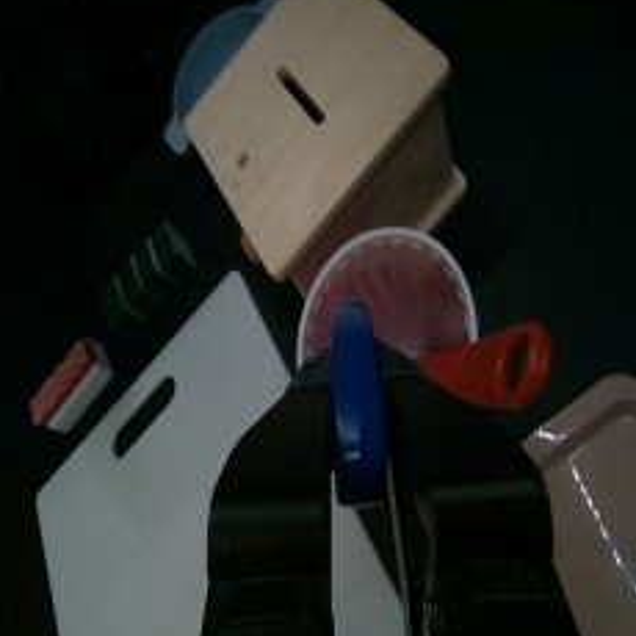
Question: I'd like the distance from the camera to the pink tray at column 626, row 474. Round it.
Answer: 10 inches

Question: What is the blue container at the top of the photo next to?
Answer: It is next to the wooden box with a slot in its top.

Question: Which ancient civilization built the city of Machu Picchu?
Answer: The Inca

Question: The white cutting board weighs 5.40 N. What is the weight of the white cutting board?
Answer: 5.40 N

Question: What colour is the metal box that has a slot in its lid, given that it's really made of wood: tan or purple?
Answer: Tan

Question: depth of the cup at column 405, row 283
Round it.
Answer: 11 inches

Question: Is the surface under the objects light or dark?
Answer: Dark

